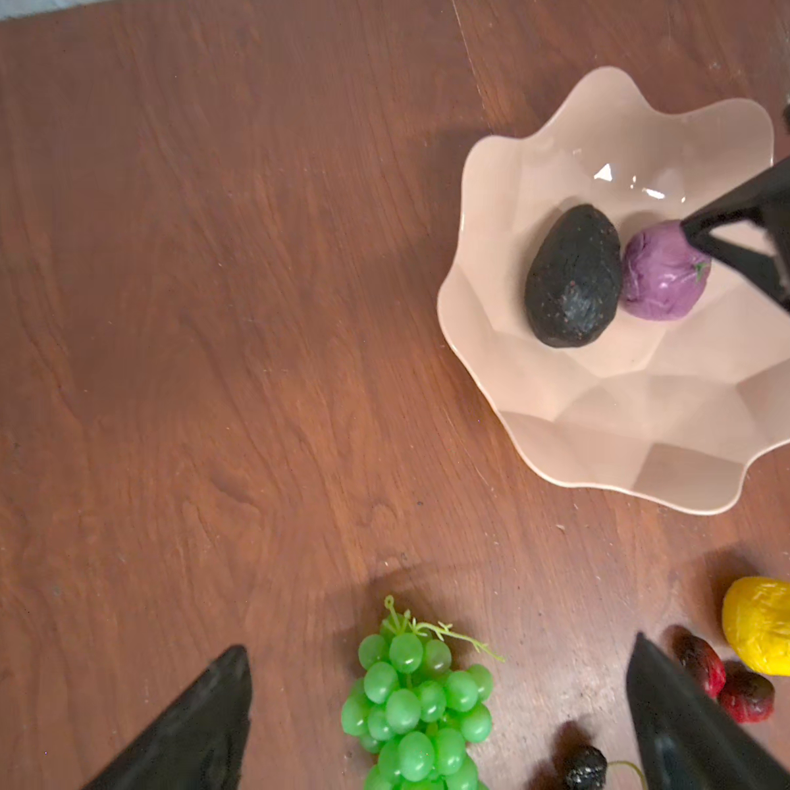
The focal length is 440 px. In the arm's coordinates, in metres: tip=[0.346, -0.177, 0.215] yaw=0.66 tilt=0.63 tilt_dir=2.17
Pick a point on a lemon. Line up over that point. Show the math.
Lemon: at (770, 618)
Where the gripper would land: (425, 545)
Offset right in the picture ≈ 0.203 m
Offset up in the picture ≈ -0.036 m
Picture right, in the arm's axes = (cos(yaw), sin(yaw)) = (cos(0.66), sin(0.66)) = (0.790, 0.613)
Picture up, in the arm's axes = (-sin(yaw), cos(yaw)) = (-0.613, 0.790)
Move = offset right · picture right + offset up · picture up = 0.203 · (0.790, 0.613) + (-0.036) · (-0.613, 0.790) = (0.182, 0.096) m
Target = tip + move = (0.346, -0.177) + (0.182, 0.096) = (0.528, -0.081) m
Distance to move = √(0.182² + 0.096²) = 0.206 m
Lined up already (within 0.02 m)? 0.206 ≥ 0.02, so no
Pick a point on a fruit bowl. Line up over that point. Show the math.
Fruit bowl: at (652, 413)
Where the gripper would land: (425, 545)
Offset right in the picture ≈ 0.152 m
Offset up in the picture ≈ 0.081 m
Picture right, in the arm's axes = (cos(yaw), sin(yaw)) = (cos(0.66), sin(0.66)) = (0.790, 0.613)
Picture up, in the arm's axes = (-sin(yaw), cos(yaw)) = (-0.613, 0.790)
Move = offset right · picture right + offset up · picture up = 0.152 · (0.790, 0.613) + 0.081 · (-0.613, 0.790) = (0.070, 0.157) m
Target = tip + move = (0.346, -0.177) + (0.070, 0.157) = (0.416, -0.020) m
Distance to move = √(0.070² + 0.157²) = 0.172 m
Lined up already (within 0.02 m)? 0.172 ≥ 0.02, so no
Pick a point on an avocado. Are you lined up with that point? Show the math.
Avocado: at (573, 286)
Where the gripper would land: (425, 545)
Offset right in the picture ≈ 0.088 m
Offset up in the picture ≈ 0.147 m
Picture right, in the arm's axes = (cos(yaw), sin(yaw)) = (cos(0.66), sin(0.66)) = (0.790, 0.613)
Picture up, in the arm's axes = (-sin(yaw), cos(yaw)) = (-0.613, 0.790)
Move = offset right · picture right + offset up · picture up = 0.088 · (0.790, 0.613) + 0.147 · (-0.613, 0.790) = (-0.021, 0.170) m
Target = tip + move = (0.346, -0.177) + (-0.021, 0.170) = (0.325, -0.007) m
Distance to move = √((-0.021)² + 0.170²) = 0.171 m
Lined up (within 0.02 m)? 0.171 ≥ 0.02, so no
